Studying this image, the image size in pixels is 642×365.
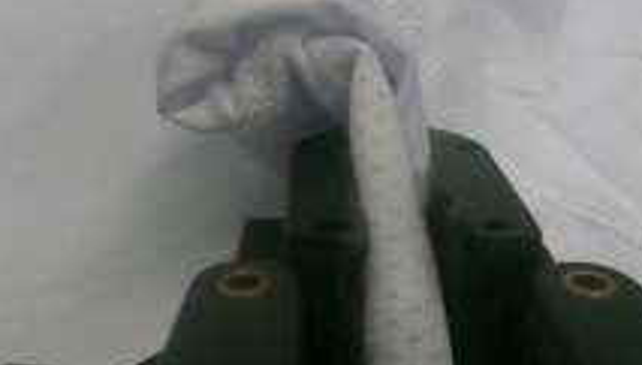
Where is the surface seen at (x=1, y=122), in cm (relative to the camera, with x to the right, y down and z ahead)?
(-5.4, -1.0, 11.3)

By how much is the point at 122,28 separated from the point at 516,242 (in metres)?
0.087

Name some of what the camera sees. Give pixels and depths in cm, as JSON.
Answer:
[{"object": "white cloth", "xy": [384, 285], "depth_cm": 7.8}]

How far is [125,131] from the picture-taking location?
0.116 meters

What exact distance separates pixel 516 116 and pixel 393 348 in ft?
0.223

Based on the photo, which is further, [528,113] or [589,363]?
[528,113]

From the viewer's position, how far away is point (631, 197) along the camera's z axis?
0.115 m

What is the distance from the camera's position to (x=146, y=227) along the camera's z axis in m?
0.107

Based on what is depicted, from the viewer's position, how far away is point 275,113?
0.095 m

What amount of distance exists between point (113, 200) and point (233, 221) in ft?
0.065

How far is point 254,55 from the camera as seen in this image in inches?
3.65

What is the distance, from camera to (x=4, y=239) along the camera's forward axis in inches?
4.03

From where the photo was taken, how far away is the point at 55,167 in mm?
110

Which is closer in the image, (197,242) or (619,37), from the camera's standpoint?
(197,242)

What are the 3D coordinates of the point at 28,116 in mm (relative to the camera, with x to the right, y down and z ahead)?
(-50, -11, 115)

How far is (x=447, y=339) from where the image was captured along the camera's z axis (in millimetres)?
76
